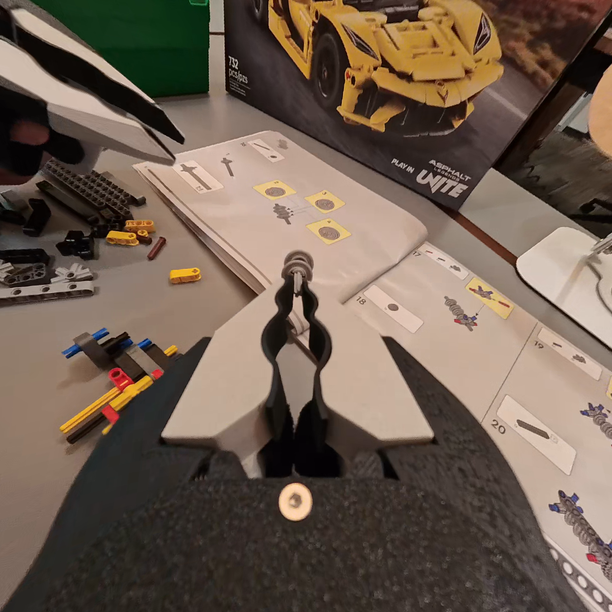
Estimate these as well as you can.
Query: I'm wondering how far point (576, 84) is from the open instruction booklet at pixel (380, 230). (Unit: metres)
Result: Around 1.463 m.
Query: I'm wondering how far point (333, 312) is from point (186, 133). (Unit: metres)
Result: Around 0.359 m.
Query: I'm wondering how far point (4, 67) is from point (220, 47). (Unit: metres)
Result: Around 0.527 m.
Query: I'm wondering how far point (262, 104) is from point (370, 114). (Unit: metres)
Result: Around 0.168 m.
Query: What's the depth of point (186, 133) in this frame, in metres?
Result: Around 0.346 m.
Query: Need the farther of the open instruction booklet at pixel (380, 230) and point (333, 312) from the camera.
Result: The open instruction booklet at pixel (380, 230).
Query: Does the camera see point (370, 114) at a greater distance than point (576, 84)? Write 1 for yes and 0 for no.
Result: 0
